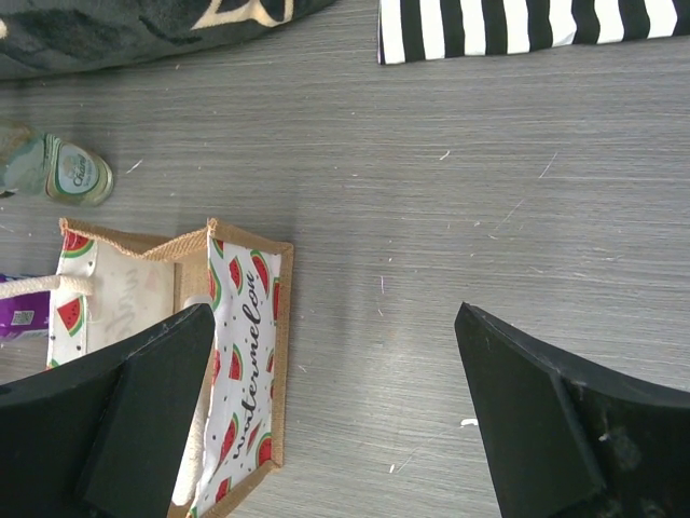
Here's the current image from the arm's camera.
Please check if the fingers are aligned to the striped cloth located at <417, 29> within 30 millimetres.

Nope

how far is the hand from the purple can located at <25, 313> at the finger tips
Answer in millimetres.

~380 millimetres

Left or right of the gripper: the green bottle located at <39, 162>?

Left

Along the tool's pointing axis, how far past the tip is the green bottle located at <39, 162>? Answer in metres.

~0.241 metres

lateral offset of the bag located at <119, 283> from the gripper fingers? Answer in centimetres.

18.5 centimetres left

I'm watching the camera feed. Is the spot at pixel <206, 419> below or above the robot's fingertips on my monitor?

Below

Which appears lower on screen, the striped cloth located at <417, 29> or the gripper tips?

The gripper tips

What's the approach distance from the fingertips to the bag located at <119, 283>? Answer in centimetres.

~13.5 centimetres

